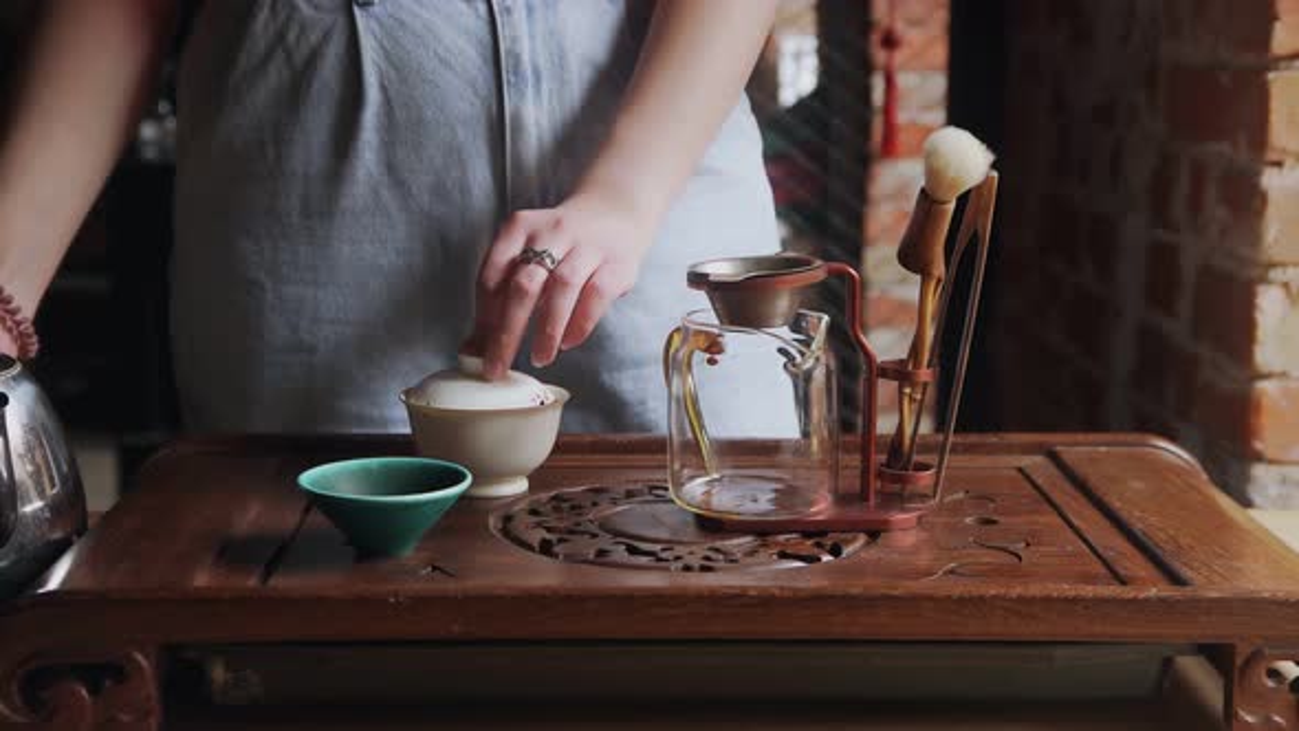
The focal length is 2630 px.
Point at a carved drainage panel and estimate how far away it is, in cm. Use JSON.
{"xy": [655, 533], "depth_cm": 144.9}
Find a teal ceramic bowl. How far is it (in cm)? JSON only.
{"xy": [384, 498], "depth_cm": 137.7}
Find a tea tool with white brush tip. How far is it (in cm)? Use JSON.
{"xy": [930, 260], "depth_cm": 145.9}
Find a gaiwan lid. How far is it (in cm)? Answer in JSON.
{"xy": [478, 388], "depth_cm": 151.2}
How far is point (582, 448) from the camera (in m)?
1.646
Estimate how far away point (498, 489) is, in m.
1.533
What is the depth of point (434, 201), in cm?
172.7
